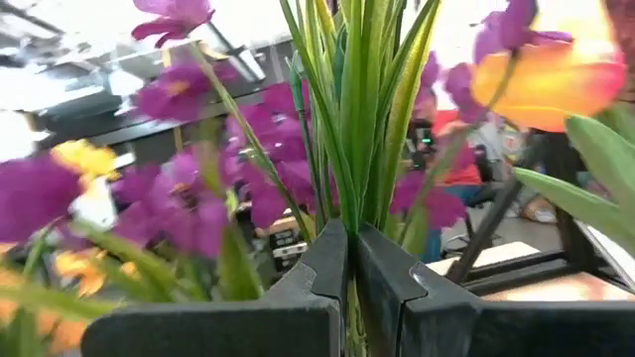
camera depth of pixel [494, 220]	53.3 centimetres.
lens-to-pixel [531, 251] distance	63.9 centimetres.
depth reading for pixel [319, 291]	6.1 centimetres.
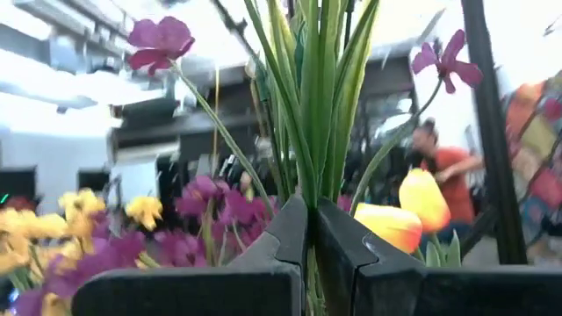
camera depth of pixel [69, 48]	322.4 centimetres.
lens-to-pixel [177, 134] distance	480.2 centimetres.
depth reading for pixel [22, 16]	272.8 centimetres.
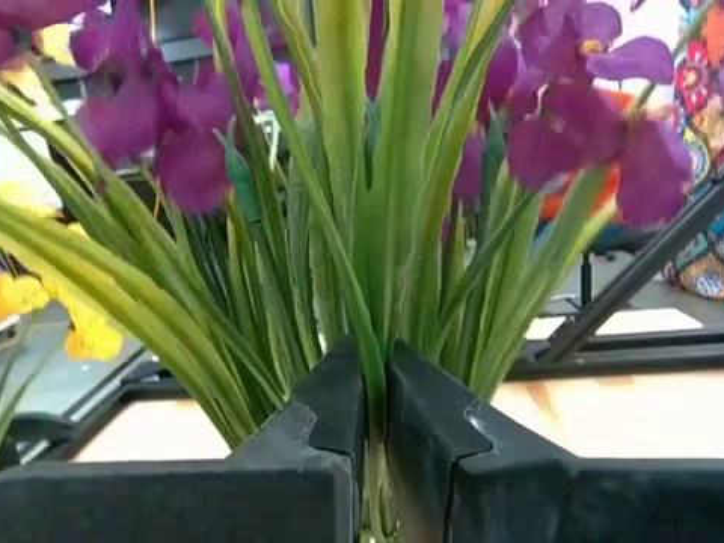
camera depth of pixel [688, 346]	57.6 centimetres.
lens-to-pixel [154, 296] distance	10.9 centimetres.
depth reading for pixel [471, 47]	10.4 centimetres.
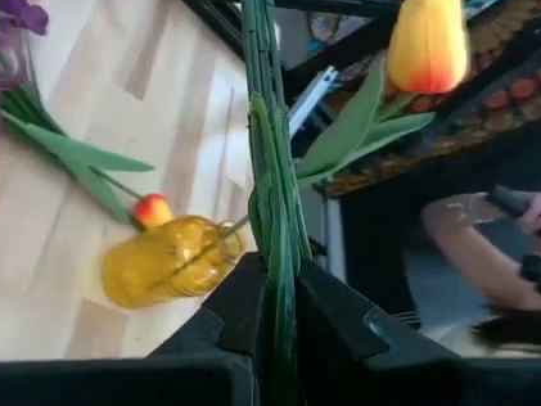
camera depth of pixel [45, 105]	35.3 centimetres.
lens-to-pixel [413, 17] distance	17.1 centimetres.
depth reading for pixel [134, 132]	43.0 centimetres.
